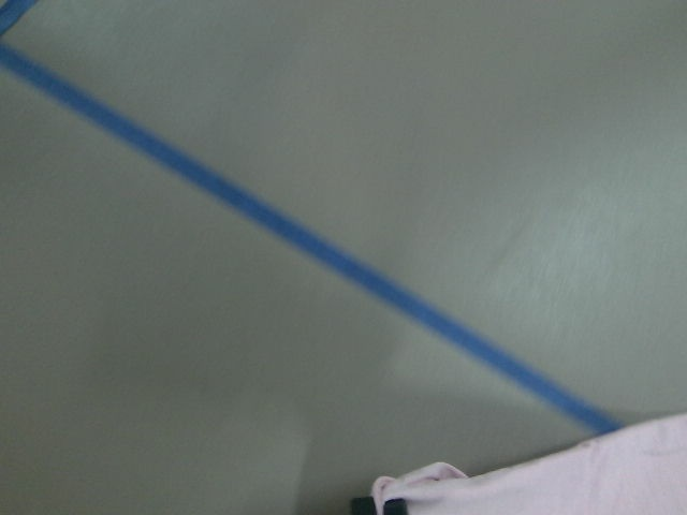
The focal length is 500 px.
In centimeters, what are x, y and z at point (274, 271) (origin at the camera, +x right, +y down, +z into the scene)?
(-3.1, 0.5, 21.9)

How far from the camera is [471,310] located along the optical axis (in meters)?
0.23

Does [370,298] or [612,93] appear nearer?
[370,298]

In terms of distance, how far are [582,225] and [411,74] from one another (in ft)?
0.38

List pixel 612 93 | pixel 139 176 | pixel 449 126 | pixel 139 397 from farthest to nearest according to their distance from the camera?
1. pixel 612 93
2. pixel 449 126
3. pixel 139 176
4. pixel 139 397

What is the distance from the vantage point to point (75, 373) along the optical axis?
19.7cm

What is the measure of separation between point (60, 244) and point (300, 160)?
0.358ft

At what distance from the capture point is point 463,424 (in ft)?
0.70

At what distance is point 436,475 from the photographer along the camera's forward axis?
20.4 centimetres

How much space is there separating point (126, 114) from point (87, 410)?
129 millimetres

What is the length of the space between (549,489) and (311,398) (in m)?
0.11

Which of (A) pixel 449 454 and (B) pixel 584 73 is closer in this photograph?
(A) pixel 449 454

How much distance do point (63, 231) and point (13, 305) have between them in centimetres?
3.5

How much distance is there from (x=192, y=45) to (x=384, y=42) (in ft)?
0.32

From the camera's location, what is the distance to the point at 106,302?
206 millimetres

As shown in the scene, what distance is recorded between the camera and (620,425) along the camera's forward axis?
0.23 meters

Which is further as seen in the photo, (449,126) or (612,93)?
(612,93)

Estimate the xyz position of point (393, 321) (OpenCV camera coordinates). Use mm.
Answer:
(22, 27, 221)

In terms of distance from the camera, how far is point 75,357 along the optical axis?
19.8 cm

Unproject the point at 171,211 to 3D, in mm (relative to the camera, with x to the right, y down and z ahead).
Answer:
(-76, -21, 219)

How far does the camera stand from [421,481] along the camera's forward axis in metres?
0.20

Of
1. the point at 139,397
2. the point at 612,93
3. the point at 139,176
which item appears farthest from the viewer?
the point at 612,93

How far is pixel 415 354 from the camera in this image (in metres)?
0.22
